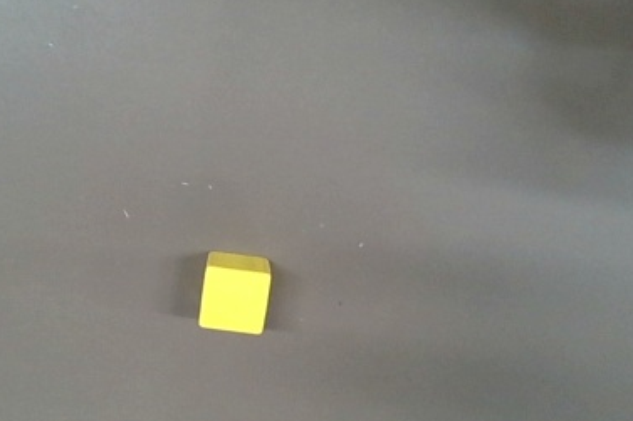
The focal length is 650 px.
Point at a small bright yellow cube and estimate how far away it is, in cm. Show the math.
Position in the image: (234, 302)
Endpoints: (231, 331), (240, 255)
Span in the image = √((240 − 231)² + (331 − 255)²) = 77 px
Physical span ≈ 6.1 cm
Depth = focal length × physical span / span in the image = 650 × 6.1 / 77 = 51.5 cm
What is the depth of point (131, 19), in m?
0.495
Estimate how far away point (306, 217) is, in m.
0.526
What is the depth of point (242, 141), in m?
0.513
